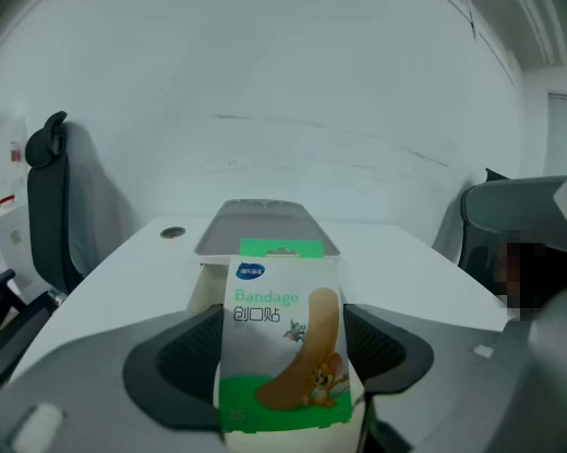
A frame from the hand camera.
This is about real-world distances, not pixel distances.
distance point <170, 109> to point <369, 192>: 28.0 inches
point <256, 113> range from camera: 16.4 inches
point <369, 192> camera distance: 22.1 inches
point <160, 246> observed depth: 13.3 inches
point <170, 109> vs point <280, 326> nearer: point <280, 326>
